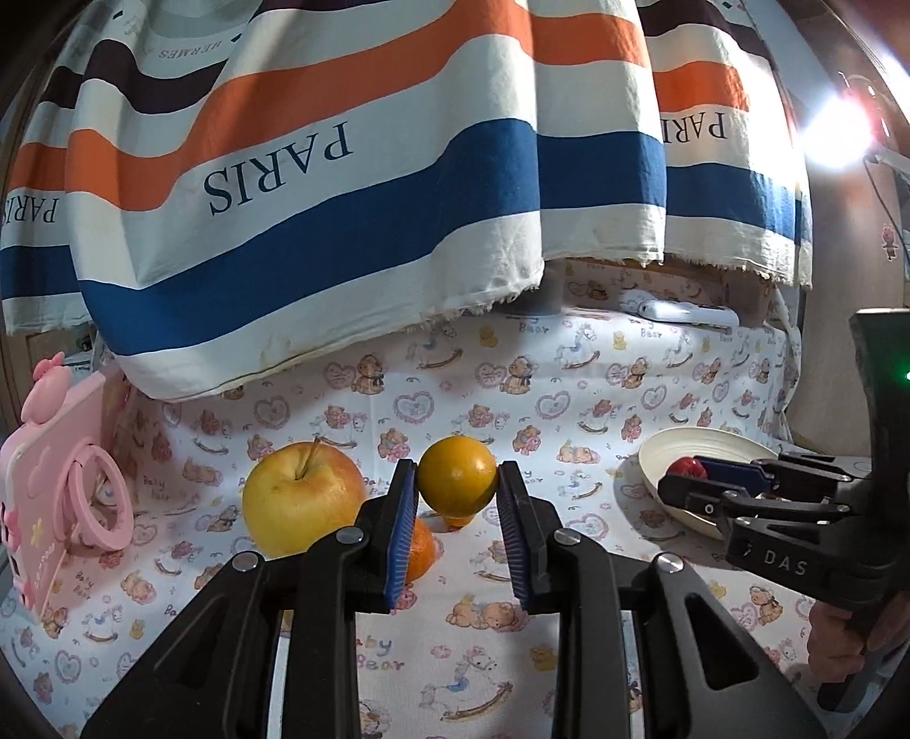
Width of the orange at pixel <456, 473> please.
0.03 m
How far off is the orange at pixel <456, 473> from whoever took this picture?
0.11 m
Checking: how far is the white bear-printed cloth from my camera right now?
0.32 m
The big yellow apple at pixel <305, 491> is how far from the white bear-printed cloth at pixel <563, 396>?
0.24 m
